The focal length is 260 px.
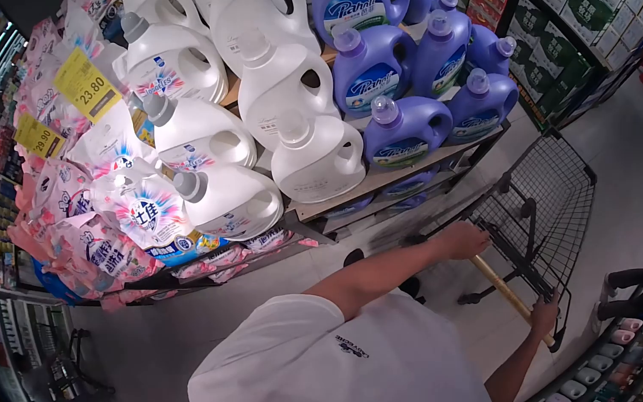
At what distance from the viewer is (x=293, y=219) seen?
2.522 ft

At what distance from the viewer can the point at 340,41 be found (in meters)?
0.449

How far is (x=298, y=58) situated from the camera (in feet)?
1.400

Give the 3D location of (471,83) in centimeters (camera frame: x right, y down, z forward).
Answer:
(33.8, -26.2, 48.0)

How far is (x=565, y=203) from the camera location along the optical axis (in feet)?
2.957

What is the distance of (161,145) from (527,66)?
2.219 meters

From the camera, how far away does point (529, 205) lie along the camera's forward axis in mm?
1252

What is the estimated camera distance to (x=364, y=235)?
157.0 cm

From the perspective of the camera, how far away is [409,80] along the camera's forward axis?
62.5 cm

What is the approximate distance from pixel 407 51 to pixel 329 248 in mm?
1218

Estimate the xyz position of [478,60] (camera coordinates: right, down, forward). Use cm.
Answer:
(45.7, -40.7, 59.1)

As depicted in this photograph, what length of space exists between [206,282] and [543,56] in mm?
2694

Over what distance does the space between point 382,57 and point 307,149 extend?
0.858ft

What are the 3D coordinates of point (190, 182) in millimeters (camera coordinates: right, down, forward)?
(-261, -30, 478)

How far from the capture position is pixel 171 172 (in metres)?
0.623

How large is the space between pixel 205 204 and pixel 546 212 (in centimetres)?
144.0

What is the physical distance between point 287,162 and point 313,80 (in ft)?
0.685

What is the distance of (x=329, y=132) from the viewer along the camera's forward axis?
0.474m
